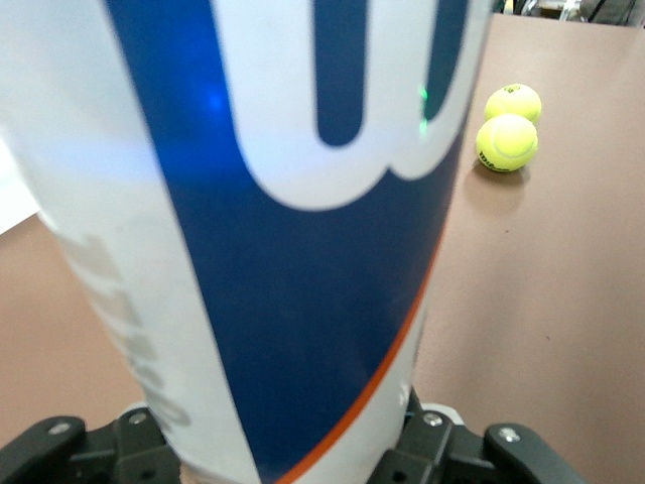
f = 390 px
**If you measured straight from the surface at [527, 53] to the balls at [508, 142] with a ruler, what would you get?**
43.5 cm

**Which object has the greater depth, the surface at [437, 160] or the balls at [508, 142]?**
the balls at [508, 142]

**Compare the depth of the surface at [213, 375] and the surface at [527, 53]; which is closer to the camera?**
the surface at [213, 375]

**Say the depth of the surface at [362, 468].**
9.2 cm

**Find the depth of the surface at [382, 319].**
6.6 cm

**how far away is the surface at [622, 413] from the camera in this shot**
27.3 cm

